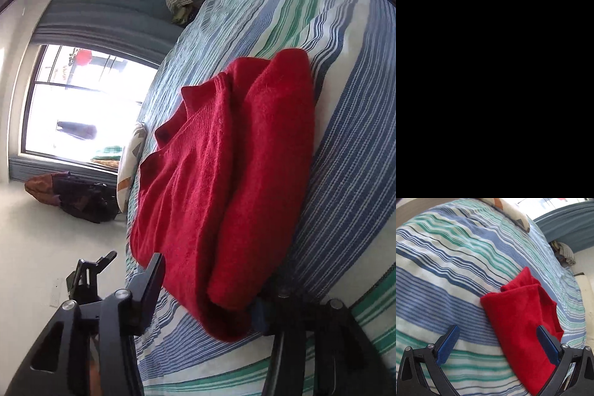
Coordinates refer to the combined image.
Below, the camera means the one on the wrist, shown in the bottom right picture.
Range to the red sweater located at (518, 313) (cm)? 16.2
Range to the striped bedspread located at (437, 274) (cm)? 10.9
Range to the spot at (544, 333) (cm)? 8.0
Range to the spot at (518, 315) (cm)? 16.1
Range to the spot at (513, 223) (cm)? 36.8
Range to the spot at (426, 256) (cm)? 10.1
